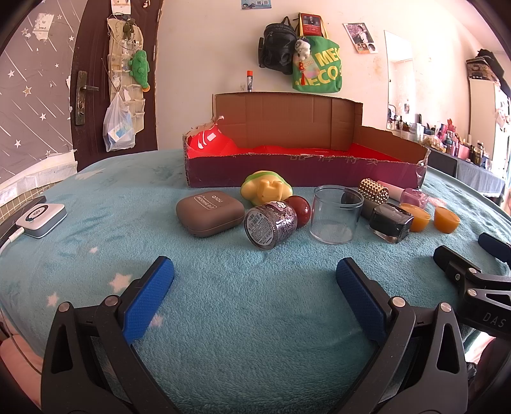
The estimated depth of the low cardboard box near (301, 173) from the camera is 0.23 meters.
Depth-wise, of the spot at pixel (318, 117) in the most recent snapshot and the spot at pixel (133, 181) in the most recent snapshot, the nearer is the spot at pixel (133, 181) in the most recent snapshot.
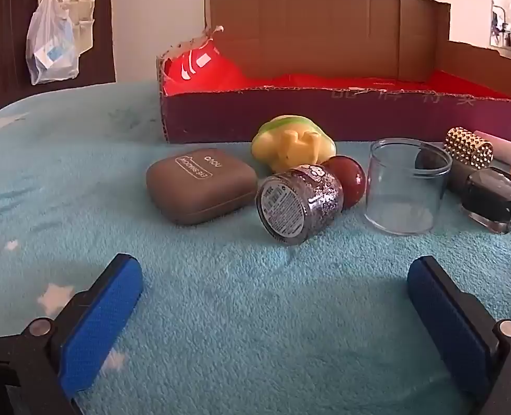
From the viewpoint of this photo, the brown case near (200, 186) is 0.14 meters away.
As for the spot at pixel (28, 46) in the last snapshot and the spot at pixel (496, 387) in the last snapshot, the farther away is the spot at pixel (28, 46) in the last snapshot.
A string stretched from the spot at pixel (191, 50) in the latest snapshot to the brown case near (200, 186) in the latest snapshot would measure 0.22 meters.
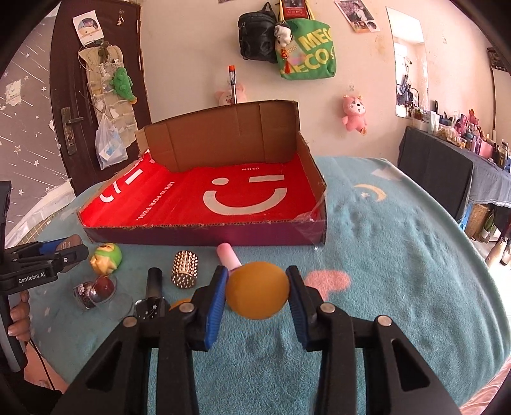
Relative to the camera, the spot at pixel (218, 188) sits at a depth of 0.34 meters.
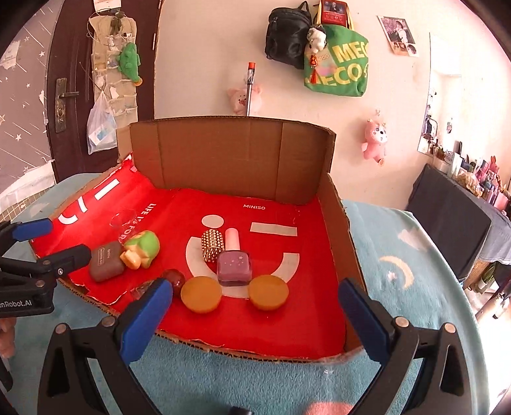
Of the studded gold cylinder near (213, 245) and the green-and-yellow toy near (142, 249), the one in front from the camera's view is the green-and-yellow toy.
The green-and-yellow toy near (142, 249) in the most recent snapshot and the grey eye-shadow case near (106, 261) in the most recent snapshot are 0.05 meters apart.
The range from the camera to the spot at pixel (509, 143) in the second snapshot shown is 0.19 meters.
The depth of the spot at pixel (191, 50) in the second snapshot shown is 0.30 meters.
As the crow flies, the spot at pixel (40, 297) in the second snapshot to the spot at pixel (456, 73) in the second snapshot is 0.50 meters.
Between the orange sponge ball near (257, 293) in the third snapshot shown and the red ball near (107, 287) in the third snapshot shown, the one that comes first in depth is the orange sponge ball.
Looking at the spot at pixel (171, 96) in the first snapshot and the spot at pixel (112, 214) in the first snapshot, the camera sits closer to the spot at pixel (112, 214) in the first snapshot.
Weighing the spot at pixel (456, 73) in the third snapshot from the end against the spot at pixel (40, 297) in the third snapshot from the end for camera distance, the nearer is the spot at pixel (40, 297) in the third snapshot from the end.
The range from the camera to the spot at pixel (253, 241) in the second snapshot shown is 0.13 meters.
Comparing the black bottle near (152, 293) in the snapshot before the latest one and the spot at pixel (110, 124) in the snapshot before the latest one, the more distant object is the spot at pixel (110, 124) in the snapshot before the latest one.
